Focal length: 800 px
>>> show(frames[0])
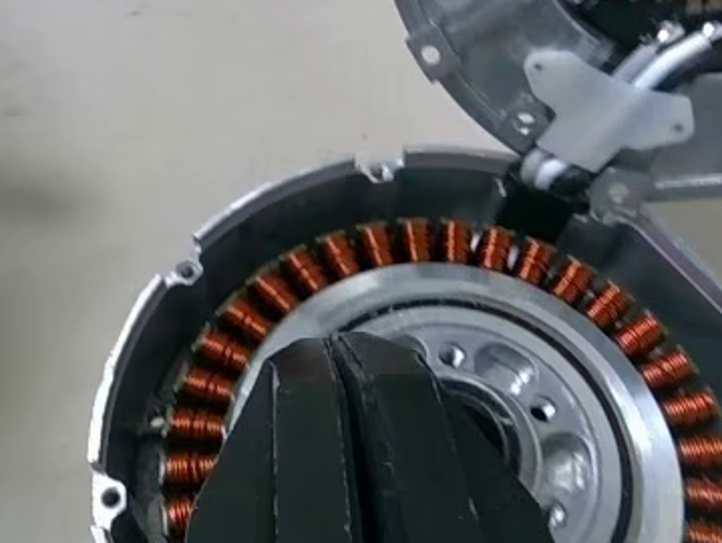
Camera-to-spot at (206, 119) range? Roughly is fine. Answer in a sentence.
The distance between the lens and the spot at (206, 119) is 15 cm.

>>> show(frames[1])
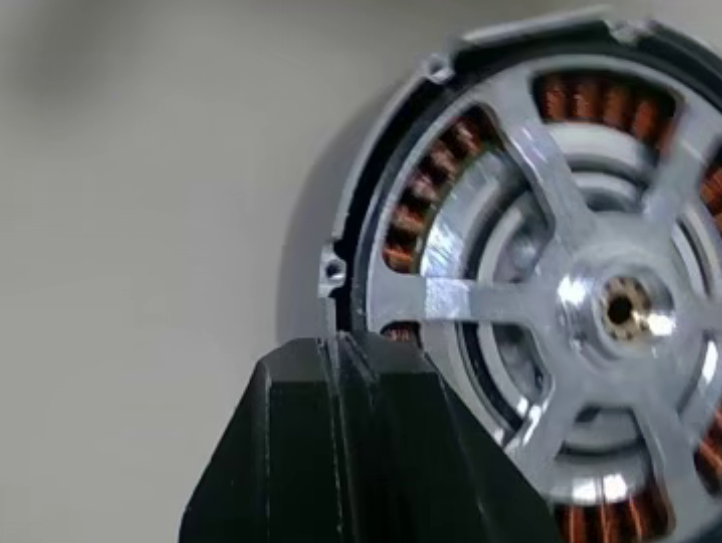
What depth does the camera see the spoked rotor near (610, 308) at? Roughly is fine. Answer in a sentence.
The spoked rotor near (610, 308) is at a depth of 15 cm.

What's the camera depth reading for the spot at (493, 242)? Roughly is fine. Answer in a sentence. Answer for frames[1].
In camera coordinates, the spot at (493, 242) has a depth of 14 cm.

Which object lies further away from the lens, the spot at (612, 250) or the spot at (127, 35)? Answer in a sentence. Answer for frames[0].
Between the spot at (127, 35) and the spot at (612, 250), the one that lies farther from the camera is the spot at (127, 35).

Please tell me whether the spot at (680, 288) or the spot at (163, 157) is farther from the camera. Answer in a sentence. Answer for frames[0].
Given the spot at (680, 288) and the spot at (163, 157), the farther one from the lens is the spot at (163, 157).

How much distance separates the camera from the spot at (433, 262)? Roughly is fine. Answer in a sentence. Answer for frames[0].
The depth at the spot at (433, 262) is 12 cm.

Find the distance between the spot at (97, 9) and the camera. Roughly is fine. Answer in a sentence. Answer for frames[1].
The image puts the spot at (97, 9) at a depth of 13 cm.

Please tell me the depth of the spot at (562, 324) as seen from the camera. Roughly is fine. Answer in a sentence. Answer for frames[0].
The spot at (562, 324) is at a depth of 12 cm.

